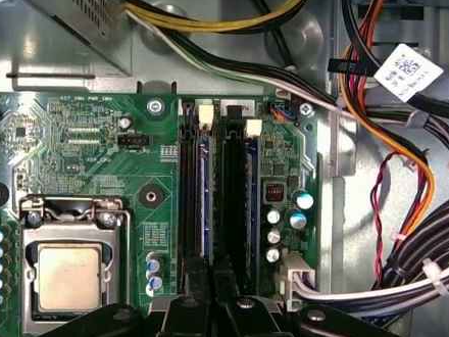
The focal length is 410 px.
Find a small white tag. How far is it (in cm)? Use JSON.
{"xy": [405, 73], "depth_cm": 11.8}
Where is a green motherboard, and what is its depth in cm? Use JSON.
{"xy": [6, 200], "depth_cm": 19.2}
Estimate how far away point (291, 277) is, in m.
0.174
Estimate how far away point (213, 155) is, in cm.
18.3
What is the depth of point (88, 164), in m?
0.194
